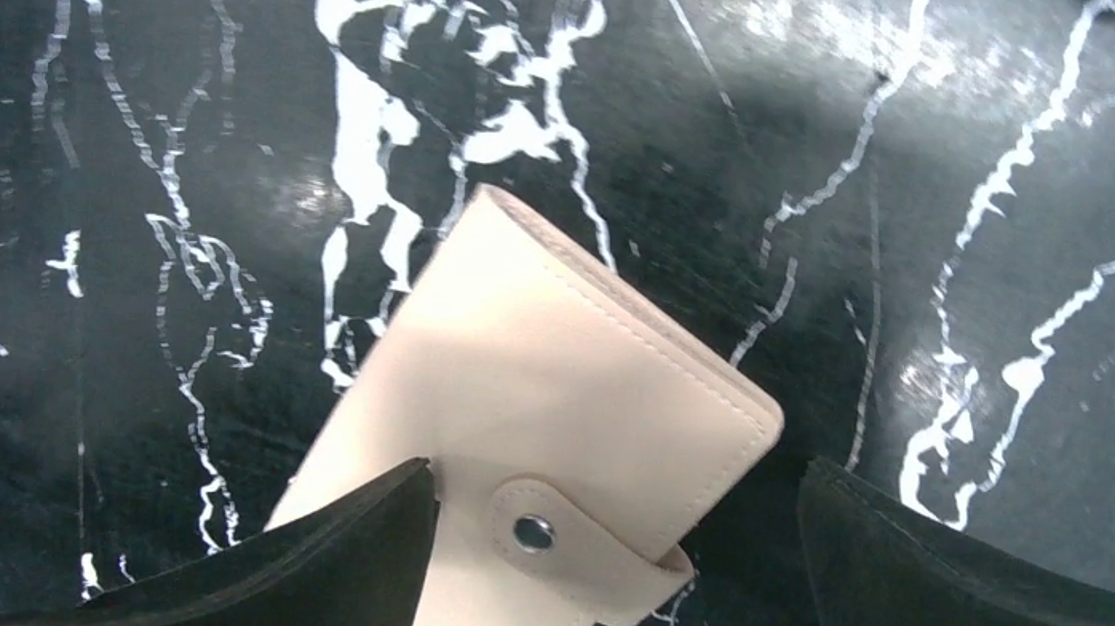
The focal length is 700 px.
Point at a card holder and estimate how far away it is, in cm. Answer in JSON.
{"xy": [587, 427], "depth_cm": 13.9}
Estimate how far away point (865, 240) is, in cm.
13.3
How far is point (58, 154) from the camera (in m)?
0.154
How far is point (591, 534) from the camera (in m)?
0.147
